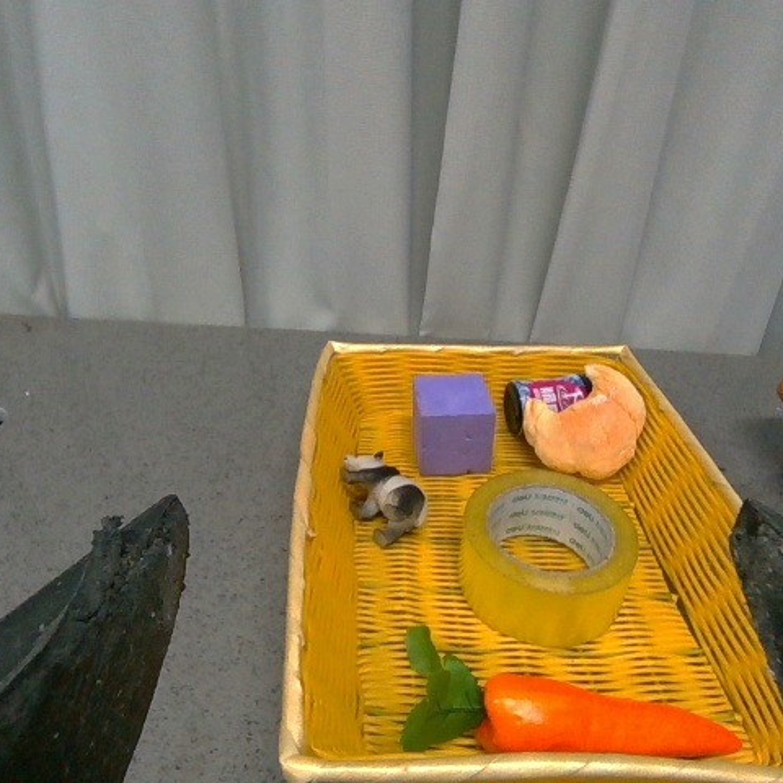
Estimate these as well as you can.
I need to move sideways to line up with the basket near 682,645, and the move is 16.8 cm right.
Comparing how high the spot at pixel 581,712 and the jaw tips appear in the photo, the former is lower.
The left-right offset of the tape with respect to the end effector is 7.8 cm right.
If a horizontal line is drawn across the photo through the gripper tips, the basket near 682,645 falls below it.
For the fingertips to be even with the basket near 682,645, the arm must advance 19.1 cm.
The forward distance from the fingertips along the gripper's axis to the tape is 18.7 cm.
